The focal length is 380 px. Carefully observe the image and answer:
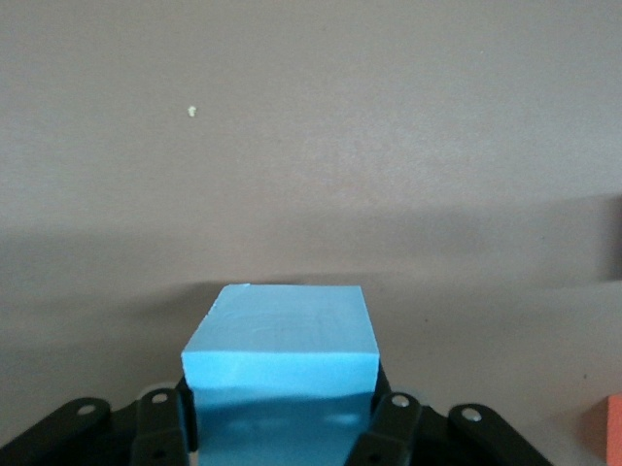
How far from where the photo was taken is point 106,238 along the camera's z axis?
190mm

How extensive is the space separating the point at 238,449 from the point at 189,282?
10.1 centimetres

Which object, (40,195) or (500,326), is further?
(500,326)

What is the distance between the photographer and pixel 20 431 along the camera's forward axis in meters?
0.19

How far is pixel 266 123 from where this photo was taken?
20.3 centimetres

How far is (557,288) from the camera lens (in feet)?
0.85

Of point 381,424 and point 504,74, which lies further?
point 504,74

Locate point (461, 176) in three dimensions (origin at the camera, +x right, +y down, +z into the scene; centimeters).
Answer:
(9.2, -3.8, 23.4)

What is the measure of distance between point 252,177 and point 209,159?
24 millimetres

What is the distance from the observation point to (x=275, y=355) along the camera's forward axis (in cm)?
11.2

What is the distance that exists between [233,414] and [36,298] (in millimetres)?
133

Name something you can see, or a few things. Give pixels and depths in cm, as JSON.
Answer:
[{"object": "blue block", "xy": [281, 375], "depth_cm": 11.4}]

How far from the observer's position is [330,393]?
0.383 ft

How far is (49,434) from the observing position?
0.312ft

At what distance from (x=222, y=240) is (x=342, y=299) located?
3.33 inches

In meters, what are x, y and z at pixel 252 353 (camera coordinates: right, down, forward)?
(-0.018, 0.035, 0.111)

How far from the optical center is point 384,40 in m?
0.21

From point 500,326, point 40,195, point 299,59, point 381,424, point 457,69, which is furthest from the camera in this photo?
point 500,326
